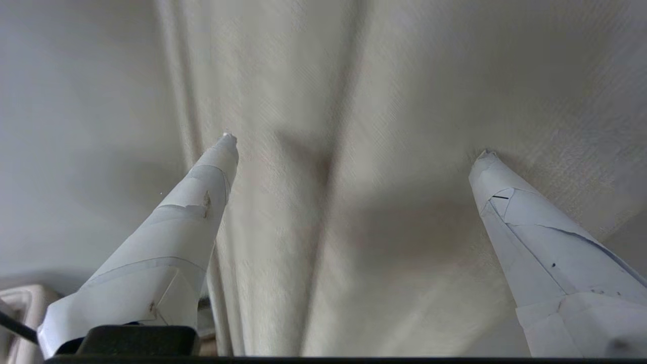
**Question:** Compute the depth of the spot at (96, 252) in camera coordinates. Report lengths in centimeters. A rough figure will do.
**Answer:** 68 cm

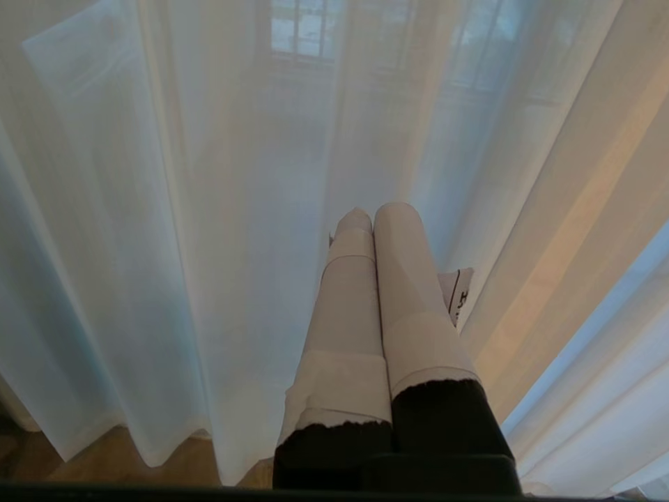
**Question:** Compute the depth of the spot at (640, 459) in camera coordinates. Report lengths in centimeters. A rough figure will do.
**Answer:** 92 cm

